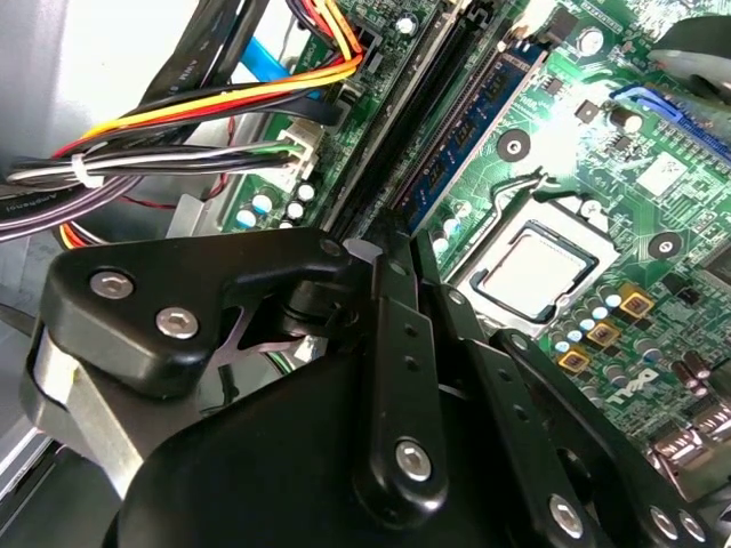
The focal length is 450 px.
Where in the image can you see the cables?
(171, 127)

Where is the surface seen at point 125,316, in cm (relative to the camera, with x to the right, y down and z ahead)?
(-3.7, 0.7, 7.0)

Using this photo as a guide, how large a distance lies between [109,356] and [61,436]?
0.029m

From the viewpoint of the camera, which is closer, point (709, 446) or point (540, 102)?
point (540, 102)

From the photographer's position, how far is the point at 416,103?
0.152 meters

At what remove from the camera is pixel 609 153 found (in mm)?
161

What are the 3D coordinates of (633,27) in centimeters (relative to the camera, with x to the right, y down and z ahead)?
(8.4, -7.6, 14.0)

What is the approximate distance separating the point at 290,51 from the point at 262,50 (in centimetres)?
4.5

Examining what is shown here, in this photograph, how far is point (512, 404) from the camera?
0.086 metres

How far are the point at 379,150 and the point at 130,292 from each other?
0.106 m

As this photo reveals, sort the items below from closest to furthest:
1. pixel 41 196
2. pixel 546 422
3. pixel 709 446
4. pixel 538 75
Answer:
1. pixel 546 422
2. pixel 41 196
3. pixel 538 75
4. pixel 709 446

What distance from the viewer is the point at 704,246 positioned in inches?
6.92

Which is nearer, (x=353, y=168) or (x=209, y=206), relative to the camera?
(x=353, y=168)

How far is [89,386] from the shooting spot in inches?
2.79

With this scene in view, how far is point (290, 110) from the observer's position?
123 millimetres

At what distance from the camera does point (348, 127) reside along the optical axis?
0.534 feet

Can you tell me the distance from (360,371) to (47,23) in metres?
0.187

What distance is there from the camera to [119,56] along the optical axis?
176mm
